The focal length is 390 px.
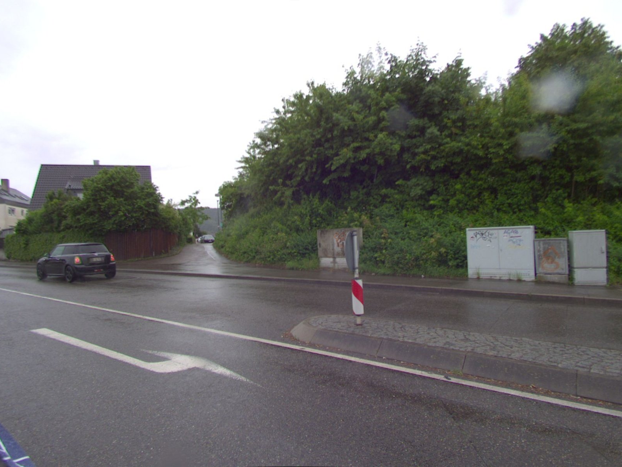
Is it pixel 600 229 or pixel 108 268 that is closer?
pixel 600 229

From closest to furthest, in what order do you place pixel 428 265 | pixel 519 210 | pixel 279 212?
pixel 428 265
pixel 519 210
pixel 279 212

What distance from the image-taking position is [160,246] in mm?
23955

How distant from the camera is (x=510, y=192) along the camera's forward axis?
14992mm

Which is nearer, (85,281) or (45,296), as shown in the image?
(45,296)

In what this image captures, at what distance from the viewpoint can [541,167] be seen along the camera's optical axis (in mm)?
13947

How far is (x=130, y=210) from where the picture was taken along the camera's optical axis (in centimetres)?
2205

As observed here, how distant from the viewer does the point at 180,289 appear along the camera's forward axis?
451 inches

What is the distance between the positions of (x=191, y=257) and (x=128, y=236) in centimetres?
382

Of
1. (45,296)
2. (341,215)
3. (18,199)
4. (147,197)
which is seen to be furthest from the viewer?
(18,199)

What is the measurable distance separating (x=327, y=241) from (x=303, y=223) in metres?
2.43

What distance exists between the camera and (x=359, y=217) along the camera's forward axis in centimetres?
1626

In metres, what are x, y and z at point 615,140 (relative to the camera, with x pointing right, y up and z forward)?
(9.68, 2.88, 12.71)

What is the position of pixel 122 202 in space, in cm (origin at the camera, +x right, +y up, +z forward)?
(-1059, 170, 2136)

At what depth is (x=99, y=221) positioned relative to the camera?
72.7 ft

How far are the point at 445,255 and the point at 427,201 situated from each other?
3591mm

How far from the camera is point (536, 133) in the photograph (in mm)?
13493

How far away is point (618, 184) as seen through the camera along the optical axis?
1241cm

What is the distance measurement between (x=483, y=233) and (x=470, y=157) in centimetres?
398

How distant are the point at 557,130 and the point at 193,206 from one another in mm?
40457

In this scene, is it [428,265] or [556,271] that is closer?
[556,271]

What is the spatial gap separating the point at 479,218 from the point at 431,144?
10.7 ft

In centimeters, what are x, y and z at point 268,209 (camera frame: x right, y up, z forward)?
(-262, 144, 2340)
